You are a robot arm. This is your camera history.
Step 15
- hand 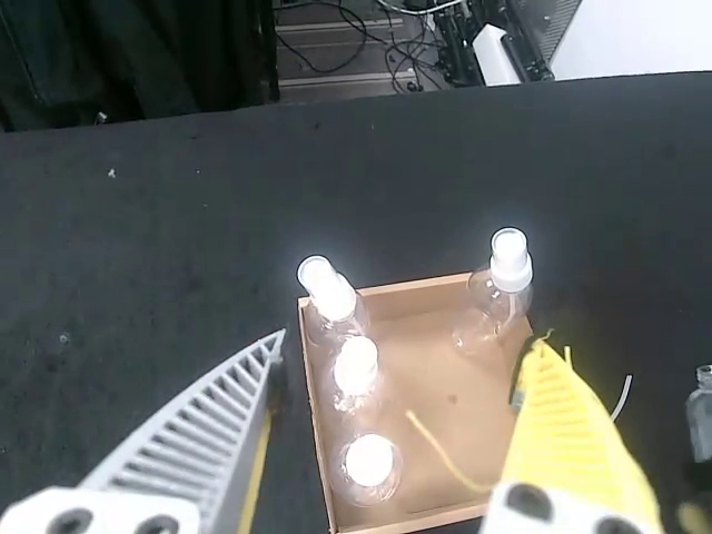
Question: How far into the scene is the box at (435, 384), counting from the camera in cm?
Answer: 39.0 cm.

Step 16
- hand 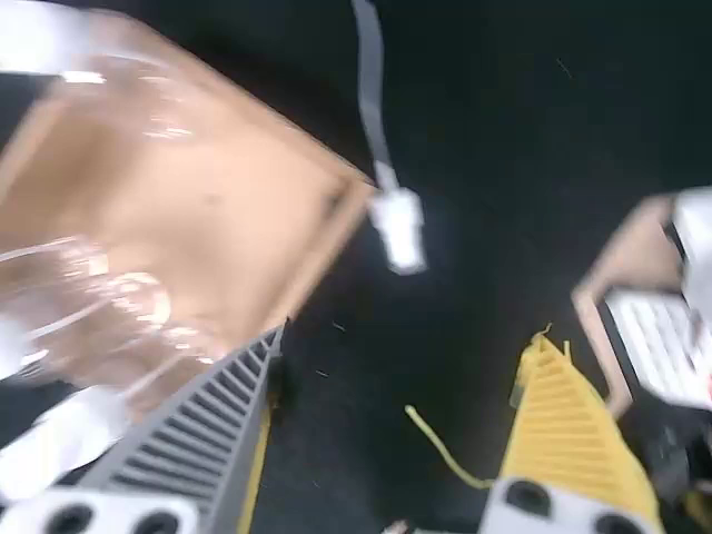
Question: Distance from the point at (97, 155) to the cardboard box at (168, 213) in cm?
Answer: 5.1 cm.

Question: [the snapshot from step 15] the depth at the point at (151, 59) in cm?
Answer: 57.1 cm.

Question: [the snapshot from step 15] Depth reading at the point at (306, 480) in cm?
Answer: 35.5 cm.

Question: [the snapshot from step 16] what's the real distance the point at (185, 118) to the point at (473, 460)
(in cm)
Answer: 26.0 cm.

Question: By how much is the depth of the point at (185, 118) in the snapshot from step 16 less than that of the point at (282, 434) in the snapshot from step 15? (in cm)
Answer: 7.0 cm.

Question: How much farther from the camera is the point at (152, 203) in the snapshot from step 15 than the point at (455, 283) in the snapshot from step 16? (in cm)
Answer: 17.8 cm.

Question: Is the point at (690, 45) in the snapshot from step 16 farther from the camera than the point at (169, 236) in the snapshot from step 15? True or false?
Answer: False.

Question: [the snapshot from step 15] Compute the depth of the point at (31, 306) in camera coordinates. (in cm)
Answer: 41.8 cm.

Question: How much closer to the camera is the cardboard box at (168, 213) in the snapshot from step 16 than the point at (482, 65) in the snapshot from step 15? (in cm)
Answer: 112.8 cm.

